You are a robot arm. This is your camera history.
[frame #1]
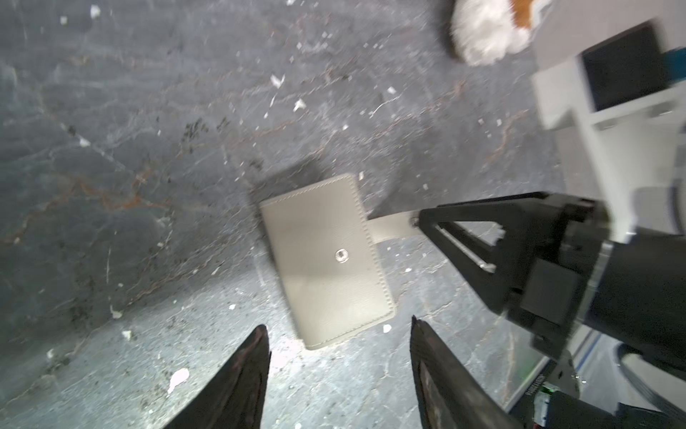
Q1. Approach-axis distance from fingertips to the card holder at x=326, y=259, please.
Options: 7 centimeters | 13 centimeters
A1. 7 centimeters

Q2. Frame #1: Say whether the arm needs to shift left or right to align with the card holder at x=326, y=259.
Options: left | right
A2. left

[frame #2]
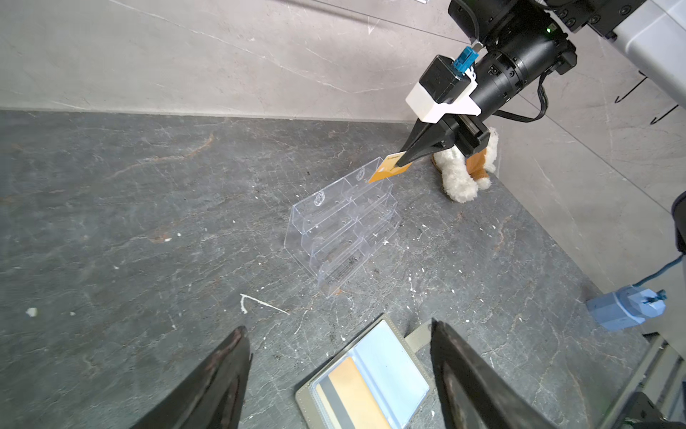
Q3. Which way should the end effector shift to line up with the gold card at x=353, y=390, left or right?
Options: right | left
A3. right

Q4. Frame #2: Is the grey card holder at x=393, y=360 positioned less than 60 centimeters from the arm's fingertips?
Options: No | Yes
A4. Yes

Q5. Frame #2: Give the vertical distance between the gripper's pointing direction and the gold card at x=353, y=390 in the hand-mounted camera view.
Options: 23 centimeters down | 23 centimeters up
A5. 23 centimeters down

